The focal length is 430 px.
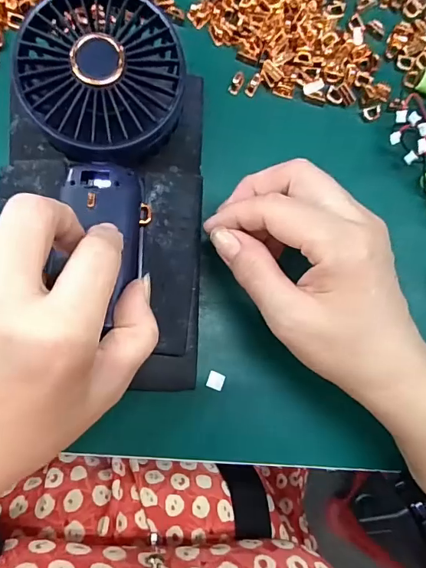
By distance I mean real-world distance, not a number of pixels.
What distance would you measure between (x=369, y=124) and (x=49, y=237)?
238 mm

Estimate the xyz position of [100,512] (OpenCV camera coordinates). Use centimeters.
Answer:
(-7.5, 15.3, 27.0)

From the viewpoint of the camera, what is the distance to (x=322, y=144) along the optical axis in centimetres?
31.3

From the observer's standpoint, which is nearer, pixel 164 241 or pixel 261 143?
pixel 164 241

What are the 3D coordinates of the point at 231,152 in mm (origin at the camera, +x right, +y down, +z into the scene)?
(12, -86, 308)

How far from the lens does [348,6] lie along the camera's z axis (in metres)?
0.319

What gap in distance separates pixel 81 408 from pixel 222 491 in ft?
0.602

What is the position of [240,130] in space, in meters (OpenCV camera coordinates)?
(0.018, -0.100, 0.307)

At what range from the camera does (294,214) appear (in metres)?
0.211

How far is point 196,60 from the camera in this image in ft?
0.991

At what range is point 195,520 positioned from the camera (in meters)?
0.283

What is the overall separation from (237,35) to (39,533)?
346mm

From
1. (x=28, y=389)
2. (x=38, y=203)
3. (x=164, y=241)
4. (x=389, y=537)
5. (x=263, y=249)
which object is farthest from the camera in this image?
(x=389, y=537)

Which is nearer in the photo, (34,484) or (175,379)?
(175,379)

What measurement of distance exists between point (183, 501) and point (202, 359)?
10.6 cm

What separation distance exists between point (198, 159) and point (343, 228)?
0.411 feet

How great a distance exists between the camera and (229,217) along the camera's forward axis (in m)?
0.229

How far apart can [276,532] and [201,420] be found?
0.405ft

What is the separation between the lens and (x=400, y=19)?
32.3 centimetres

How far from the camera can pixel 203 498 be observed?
29.4 centimetres

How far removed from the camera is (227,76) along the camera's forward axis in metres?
0.302

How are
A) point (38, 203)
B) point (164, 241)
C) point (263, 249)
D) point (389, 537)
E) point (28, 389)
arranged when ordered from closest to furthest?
point (28, 389) < point (38, 203) < point (263, 249) < point (164, 241) < point (389, 537)

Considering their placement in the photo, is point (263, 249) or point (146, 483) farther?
point (146, 483)
